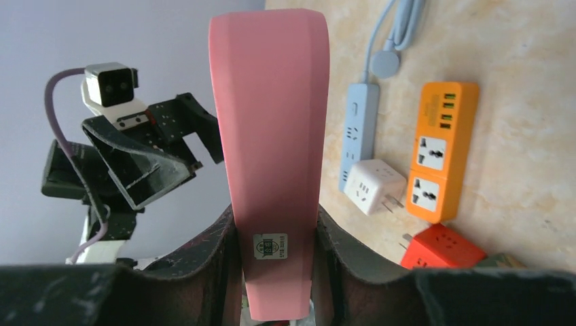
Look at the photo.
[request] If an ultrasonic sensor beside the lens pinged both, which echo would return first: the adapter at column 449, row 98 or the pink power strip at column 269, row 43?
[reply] The pink power strip.
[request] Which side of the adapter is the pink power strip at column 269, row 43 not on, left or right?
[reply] Right.
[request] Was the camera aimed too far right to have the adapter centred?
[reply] No.
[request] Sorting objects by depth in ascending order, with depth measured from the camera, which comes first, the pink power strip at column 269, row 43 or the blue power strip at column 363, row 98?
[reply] The pink power strip.
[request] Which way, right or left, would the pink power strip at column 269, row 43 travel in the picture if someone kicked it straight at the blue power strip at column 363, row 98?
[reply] Right.
